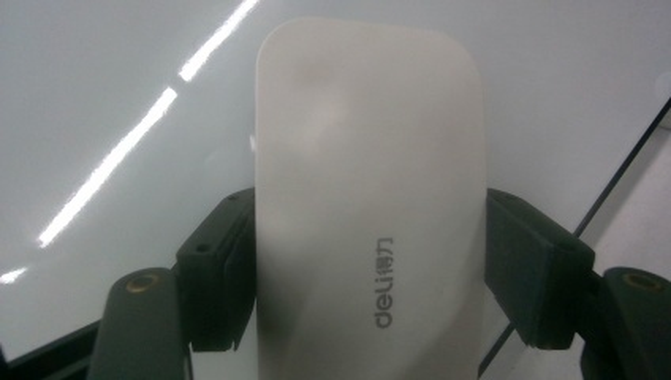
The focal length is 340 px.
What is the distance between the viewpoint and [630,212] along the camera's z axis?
162mm

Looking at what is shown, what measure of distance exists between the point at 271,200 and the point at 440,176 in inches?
1.66

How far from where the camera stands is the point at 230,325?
7.1 centimetres

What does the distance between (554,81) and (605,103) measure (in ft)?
0.092

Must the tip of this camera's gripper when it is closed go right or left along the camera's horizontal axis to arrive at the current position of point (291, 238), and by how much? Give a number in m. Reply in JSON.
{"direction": "left", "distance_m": 0.020}

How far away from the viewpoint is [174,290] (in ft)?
0.206

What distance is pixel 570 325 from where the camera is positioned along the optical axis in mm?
69

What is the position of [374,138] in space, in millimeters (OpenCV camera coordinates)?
(9, -13, 83)

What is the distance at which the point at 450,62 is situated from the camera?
88 mm

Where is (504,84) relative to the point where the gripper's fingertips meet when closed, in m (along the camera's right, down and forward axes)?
(0.054, -0.048, 0.017)

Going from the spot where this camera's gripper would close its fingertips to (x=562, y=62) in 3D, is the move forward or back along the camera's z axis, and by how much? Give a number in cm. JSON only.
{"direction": "forward", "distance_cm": 2.3}

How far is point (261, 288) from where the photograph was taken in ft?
0.266

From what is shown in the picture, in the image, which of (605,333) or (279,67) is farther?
(279,67)

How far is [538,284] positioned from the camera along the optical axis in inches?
2.71

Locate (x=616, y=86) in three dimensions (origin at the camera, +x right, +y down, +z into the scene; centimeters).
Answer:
(11.9, -4.4, 14.4)

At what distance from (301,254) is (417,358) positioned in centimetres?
3.9

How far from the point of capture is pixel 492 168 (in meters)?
0.131

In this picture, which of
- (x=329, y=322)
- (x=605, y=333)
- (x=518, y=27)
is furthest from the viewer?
(x=518, y=27)

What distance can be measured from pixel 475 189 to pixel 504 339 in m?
0.081

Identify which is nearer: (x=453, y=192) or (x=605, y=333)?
(x=605, y=333)

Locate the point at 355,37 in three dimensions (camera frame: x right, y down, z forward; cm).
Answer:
(0.5, -3.8, 8.5)

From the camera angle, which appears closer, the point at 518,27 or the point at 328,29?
the point at 328,29

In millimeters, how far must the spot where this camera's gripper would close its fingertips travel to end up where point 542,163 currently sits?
78

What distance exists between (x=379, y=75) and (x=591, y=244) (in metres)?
0.145

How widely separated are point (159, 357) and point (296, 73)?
64 millimetres

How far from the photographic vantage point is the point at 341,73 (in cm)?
8.3

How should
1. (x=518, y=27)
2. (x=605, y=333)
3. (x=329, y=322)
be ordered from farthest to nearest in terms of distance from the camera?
1. (x=518, y=27)
2. (x=329, y=322)
3. (x=605, y=333)
